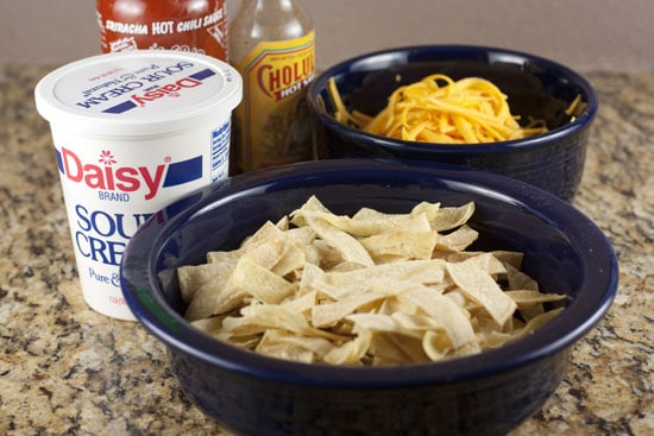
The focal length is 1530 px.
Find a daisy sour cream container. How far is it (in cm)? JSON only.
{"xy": [132, 147], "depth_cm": 81.0}
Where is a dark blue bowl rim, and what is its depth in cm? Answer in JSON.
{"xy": [377, 377], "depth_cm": 67.8}
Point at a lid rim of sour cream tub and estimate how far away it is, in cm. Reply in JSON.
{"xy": [139, 93], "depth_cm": 84.0}
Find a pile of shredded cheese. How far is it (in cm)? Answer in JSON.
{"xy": [441, 112], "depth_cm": 94.5}
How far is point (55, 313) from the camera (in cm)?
88.7
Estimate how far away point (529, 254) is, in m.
0.824
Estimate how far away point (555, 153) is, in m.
0.911
